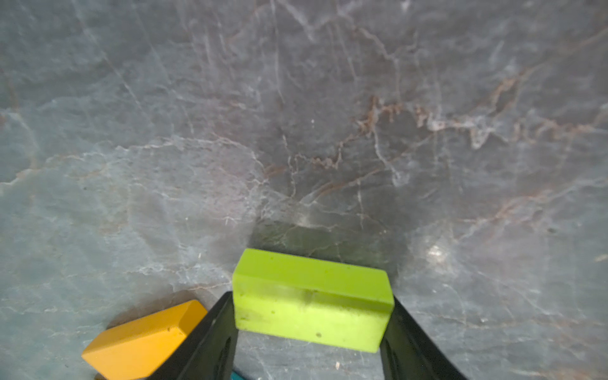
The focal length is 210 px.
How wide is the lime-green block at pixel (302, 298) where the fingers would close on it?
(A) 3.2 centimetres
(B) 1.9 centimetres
(A)

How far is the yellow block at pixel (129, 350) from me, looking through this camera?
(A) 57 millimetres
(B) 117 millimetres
(B)

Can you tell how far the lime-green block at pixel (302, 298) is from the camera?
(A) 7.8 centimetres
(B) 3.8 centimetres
(A)

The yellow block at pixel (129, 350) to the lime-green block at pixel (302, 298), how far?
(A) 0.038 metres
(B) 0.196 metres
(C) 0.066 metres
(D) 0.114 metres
(D)

